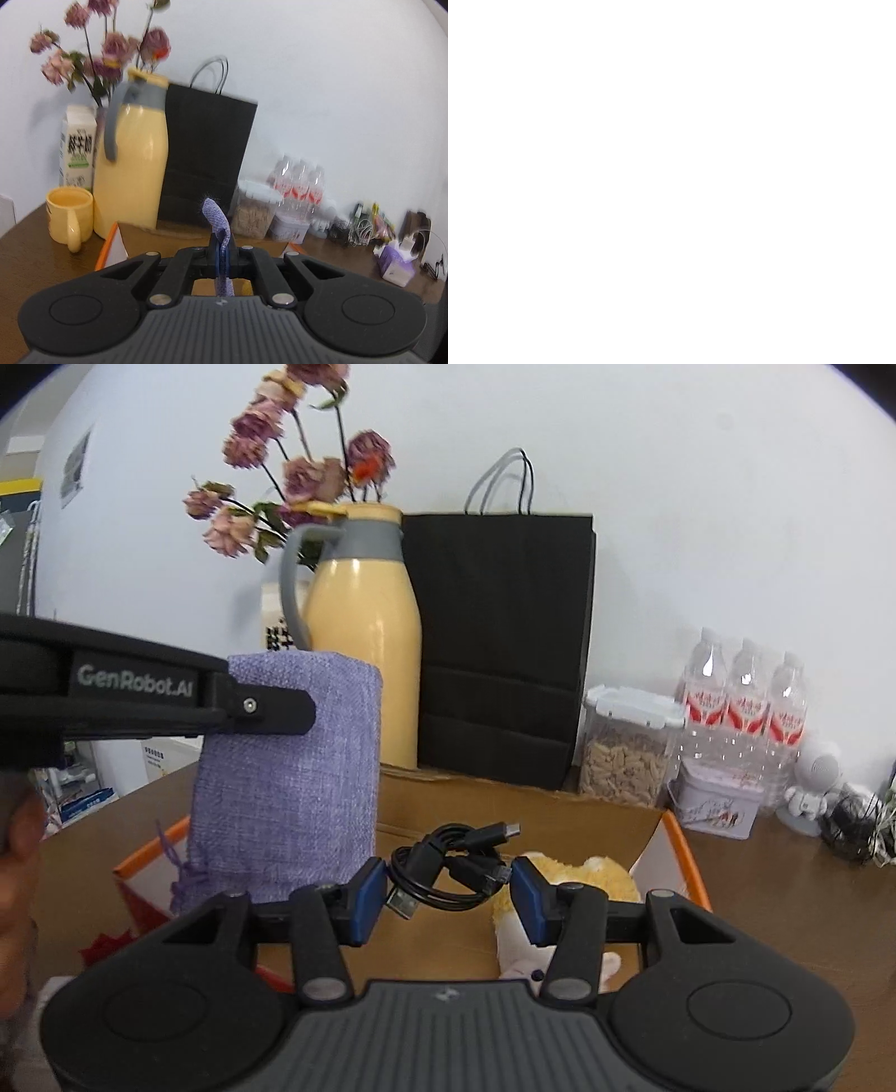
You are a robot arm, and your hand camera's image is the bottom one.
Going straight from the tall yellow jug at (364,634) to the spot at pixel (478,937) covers 28.9cm.
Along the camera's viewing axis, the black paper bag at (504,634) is 46.1cm out.
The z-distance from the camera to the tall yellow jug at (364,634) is 38.3cm.
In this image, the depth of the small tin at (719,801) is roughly 39.8cm.
